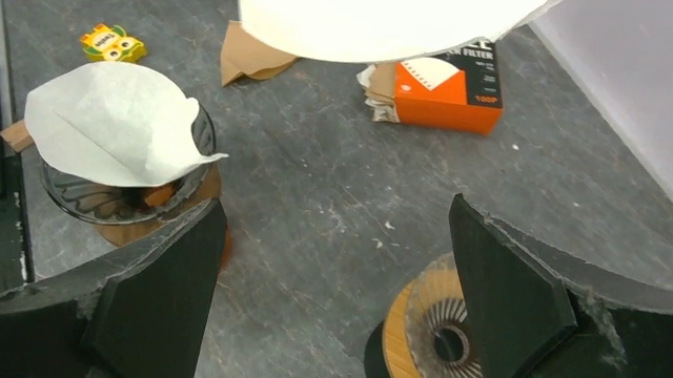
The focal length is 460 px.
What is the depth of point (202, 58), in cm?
59.4
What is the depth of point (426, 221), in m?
0.511
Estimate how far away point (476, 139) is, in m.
0.576
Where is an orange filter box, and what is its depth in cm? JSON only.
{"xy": [447, 86], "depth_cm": 54.2}
